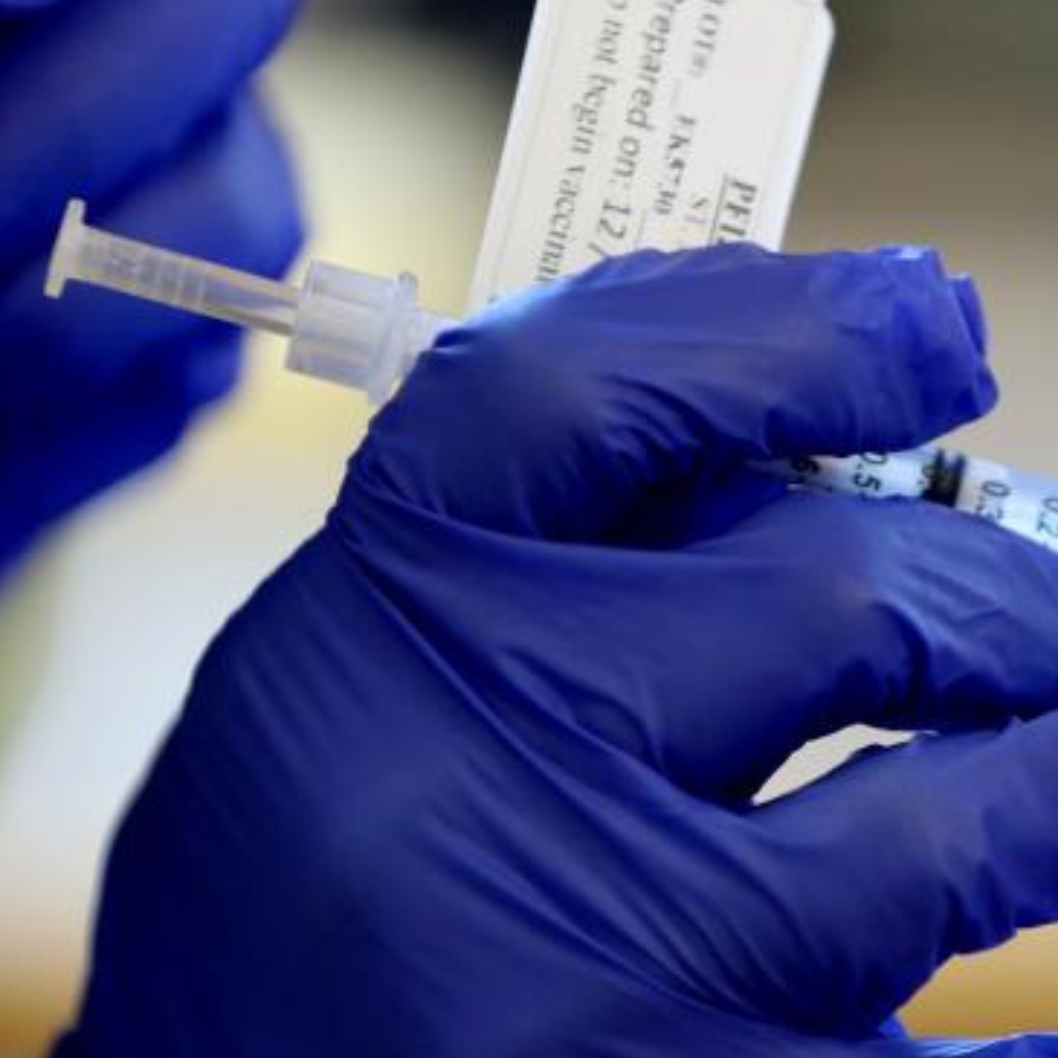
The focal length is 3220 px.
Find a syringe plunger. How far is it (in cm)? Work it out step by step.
Location: (300, 311)
Edges: (56, 247), (427, 346)
Apparent size = sqrt((427 - 56)^2 + (346 - 247)^2) = 384 px
True size ≈ 3.1 cm
Distance from the camera = focal length * true size / apparent size = 3220 * 3.1 / 384 = 26.0 cm
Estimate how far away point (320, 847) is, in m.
0.24
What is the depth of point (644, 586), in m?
0.24
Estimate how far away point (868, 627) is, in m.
0.24
